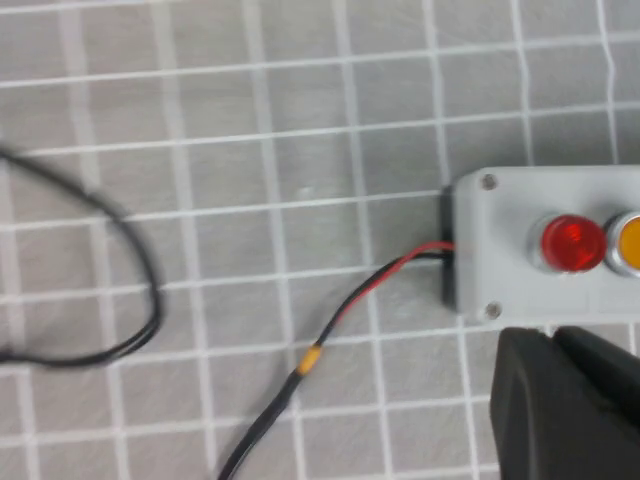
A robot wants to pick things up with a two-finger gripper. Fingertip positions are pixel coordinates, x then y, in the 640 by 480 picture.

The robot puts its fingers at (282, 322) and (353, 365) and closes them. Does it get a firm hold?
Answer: Yes

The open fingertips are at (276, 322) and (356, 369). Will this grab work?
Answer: Yes

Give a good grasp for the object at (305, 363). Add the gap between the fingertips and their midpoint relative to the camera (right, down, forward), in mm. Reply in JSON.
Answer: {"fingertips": [[289, 350], [324, 367]], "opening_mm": 21, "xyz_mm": [-8, 62, 333]}

